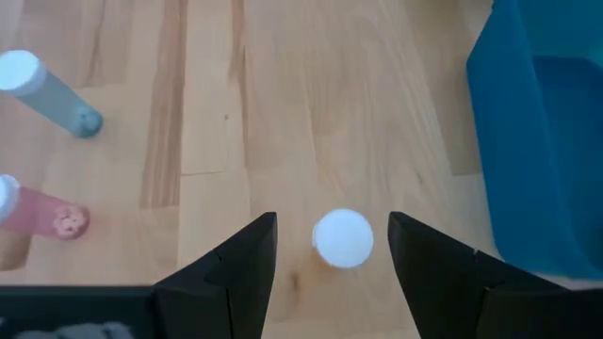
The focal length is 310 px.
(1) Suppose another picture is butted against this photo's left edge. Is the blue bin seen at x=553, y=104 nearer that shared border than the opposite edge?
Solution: no
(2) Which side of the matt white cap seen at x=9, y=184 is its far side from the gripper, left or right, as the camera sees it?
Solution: left
